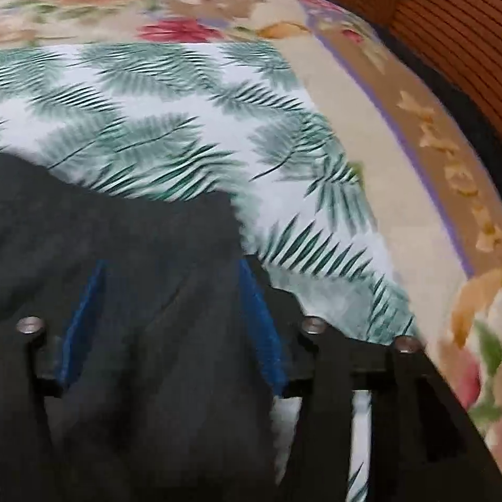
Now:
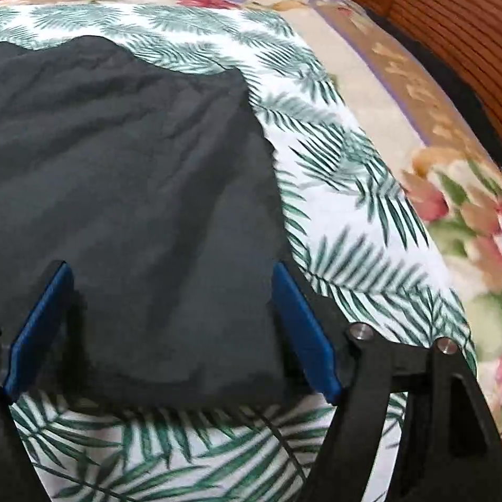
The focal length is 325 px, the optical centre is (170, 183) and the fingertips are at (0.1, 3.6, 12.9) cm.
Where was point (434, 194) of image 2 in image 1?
[469, 370]
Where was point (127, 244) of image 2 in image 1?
out of view
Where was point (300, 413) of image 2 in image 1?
out of view
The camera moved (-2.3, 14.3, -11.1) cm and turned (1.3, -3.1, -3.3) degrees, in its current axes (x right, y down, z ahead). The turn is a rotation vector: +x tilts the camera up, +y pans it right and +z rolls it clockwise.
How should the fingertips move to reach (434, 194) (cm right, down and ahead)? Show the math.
Match in image 1: (469, 370)
Lens distortion: too large to triangulate
Depth ≈ 22.6 cm
Right of the camera ≈ 24.4 cm
Down from the camera ≈ 1.0 cm
Offset = (right, down, depth) − fingertips = (24.4, 1.0, 22.6) − (0.1, 3.6, 12.9) = (24.3, -2.6, 9.7) cm
Would the fingertips close on that exact spot? no
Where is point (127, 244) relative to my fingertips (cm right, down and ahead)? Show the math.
Match in image 1: out of view, so can't triangulate
Depth ≈ 15.4 cm
Right of the camera = (x − centre x) × depth / focal length = (127 − 170) × 15.4 / 325 = -2.0 cm
Down from the camera = (y − centre y) × depth / focal length = (244 − 183) × 15.4 / 325 = 2.9 cm
Offset = (right, down, depth) − fingertips = (-2.0, 2.9, 15.4) − (0.1, 3.6, 12.9) = (-2.1, -0.7, 2.5) cm
Would the fingertips close on that exact spot? no
